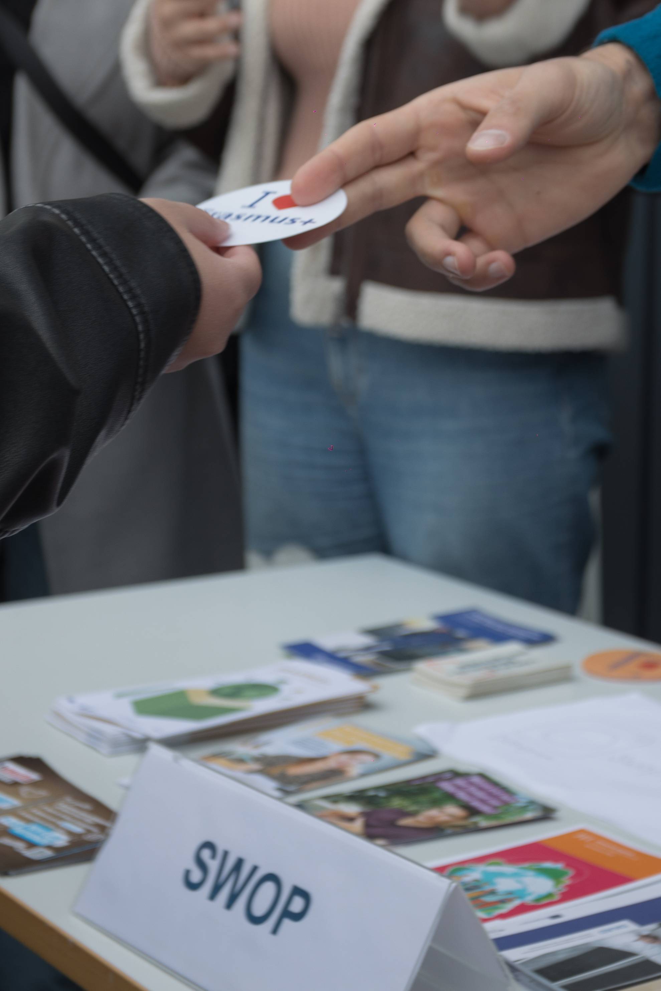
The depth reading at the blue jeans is 2.01 m.
